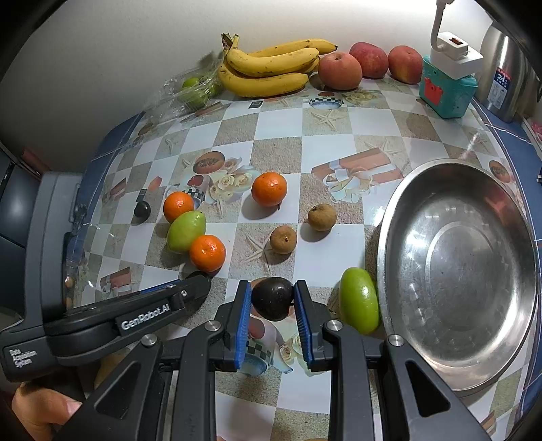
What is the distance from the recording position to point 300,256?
194 millimetres

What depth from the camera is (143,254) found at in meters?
0.251

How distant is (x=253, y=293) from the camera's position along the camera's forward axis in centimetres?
12.3

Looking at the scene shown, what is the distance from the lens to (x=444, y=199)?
0.546 feet

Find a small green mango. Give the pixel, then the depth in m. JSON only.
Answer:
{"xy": [359, 305], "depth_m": 0.135}

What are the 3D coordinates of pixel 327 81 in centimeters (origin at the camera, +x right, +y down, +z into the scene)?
(9.1, -24.0, 25.5)

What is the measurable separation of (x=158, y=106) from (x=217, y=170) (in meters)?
0.268

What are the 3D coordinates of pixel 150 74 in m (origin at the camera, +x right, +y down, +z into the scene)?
(-0.321, -0.425, 0.364)

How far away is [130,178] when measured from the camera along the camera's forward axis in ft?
1.075

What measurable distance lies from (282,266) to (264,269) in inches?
0.72

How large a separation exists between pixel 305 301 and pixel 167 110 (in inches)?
18.51

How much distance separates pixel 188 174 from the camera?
27.9 cm

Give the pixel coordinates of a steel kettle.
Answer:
(505,71)

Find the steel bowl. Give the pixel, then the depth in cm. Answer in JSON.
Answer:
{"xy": [407, 210], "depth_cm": 16.4}

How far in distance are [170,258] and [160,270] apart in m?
0.021

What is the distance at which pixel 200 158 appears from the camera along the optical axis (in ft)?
0.930

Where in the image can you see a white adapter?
(456, 63)

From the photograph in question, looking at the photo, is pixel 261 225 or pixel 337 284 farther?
pixel 261 225

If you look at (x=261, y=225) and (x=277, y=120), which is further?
(x=277, y=120)

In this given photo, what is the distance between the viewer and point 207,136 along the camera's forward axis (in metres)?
0.299

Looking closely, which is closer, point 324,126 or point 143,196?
point 324,126
